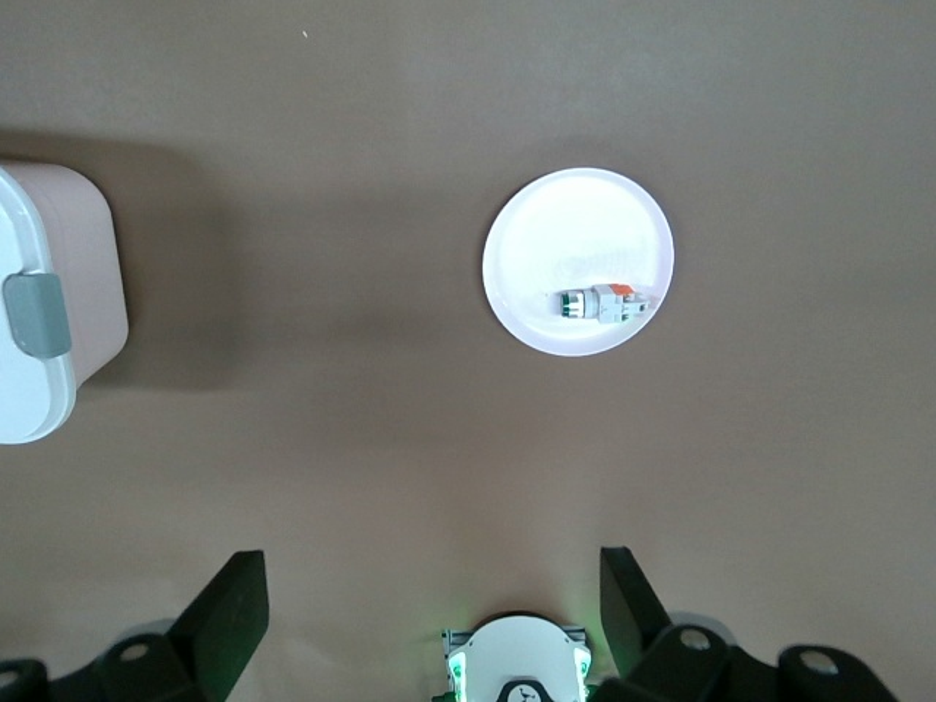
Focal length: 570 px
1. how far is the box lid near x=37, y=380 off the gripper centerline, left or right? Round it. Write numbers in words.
Left: thirty-three centimetres.
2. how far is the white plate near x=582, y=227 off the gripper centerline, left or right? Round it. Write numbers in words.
Right: twelve centimetres.
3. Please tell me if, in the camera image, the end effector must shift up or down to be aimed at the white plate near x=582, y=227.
Up.
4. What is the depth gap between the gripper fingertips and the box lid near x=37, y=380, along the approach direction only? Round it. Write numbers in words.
Twenty-eight centimetres.
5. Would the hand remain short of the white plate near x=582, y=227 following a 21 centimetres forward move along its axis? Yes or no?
Yes.
